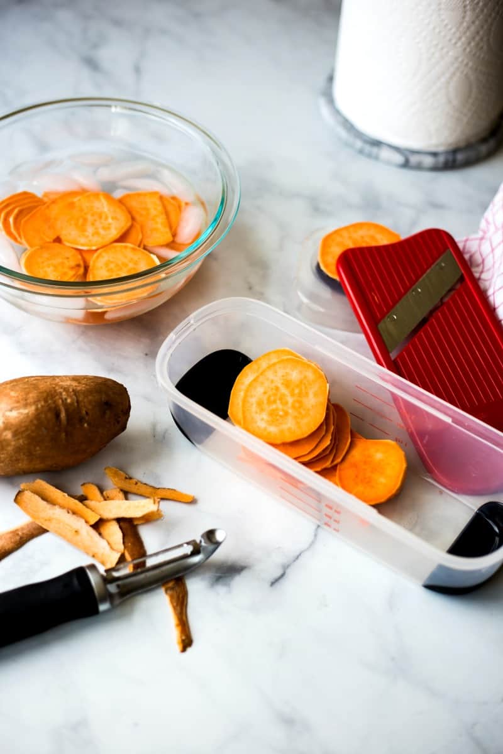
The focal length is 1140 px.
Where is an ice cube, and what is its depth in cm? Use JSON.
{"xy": [144, 185], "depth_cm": 85.0}
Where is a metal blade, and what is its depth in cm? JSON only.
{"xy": [160, 566], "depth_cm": 65.9}
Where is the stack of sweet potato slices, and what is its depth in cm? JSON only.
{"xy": [313, 425], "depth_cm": 69.5}
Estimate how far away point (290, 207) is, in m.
0.89
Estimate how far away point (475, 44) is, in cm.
81.0
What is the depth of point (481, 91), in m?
0.85
